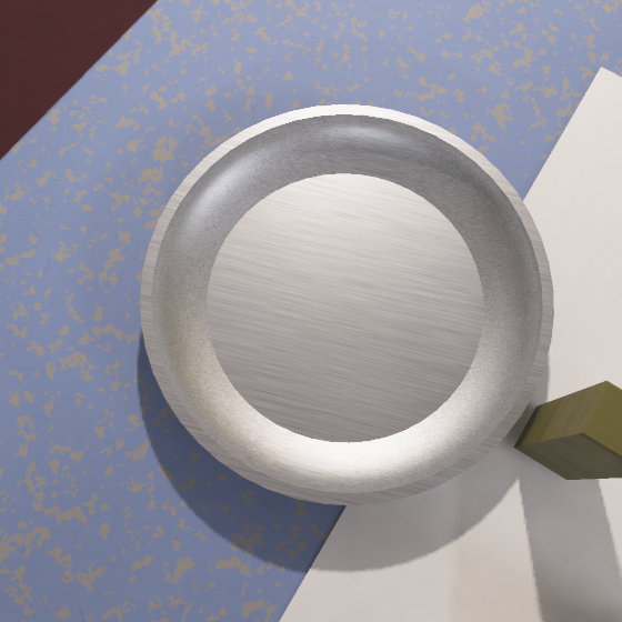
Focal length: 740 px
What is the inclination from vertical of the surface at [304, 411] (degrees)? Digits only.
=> 90
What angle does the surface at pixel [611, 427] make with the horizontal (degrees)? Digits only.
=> 0
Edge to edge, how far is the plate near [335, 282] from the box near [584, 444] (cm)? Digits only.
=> 0.6
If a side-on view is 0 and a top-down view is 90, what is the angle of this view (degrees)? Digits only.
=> 76
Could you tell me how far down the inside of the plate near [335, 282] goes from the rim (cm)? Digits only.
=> 1.4
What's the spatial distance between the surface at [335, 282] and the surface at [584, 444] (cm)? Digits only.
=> 10.1
